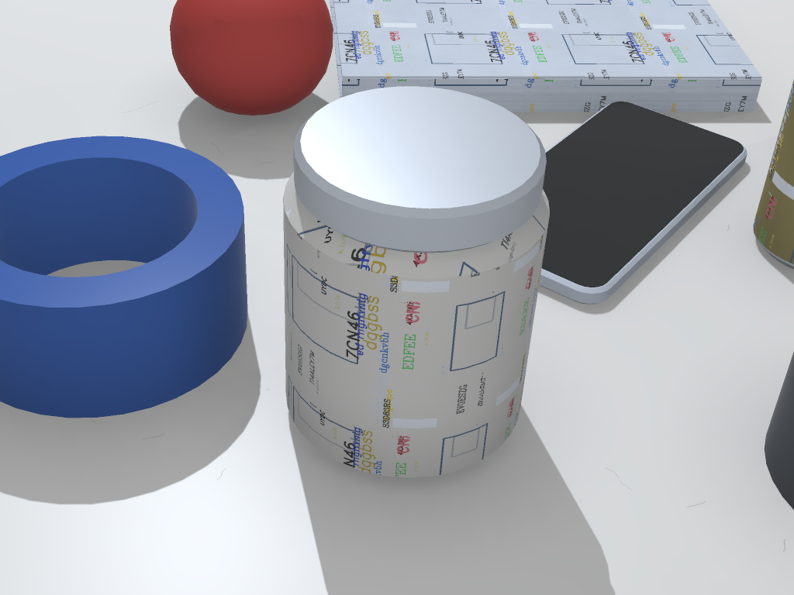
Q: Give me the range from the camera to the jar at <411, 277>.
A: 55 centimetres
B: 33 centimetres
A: B
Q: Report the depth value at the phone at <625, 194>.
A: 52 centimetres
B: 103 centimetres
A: A
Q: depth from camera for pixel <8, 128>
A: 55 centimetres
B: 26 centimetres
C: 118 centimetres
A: A
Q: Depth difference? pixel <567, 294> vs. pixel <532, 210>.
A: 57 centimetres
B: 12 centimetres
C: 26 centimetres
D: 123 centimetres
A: B
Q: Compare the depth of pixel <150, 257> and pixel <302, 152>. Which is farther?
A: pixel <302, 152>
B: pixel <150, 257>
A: B
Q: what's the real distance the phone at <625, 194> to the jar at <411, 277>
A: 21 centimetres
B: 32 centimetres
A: A
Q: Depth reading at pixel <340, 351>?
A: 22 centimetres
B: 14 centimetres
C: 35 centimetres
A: C
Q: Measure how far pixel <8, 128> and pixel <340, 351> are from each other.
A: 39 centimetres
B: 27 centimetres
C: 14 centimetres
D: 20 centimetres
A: B
